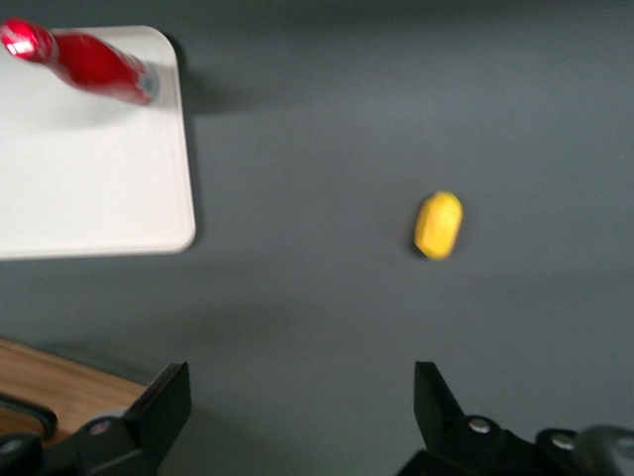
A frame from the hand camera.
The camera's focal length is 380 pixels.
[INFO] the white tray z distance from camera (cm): 46.6
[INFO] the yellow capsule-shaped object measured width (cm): 5.1
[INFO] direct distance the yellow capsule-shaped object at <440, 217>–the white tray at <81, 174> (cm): 44.0
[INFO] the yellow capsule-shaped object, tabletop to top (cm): 4.2
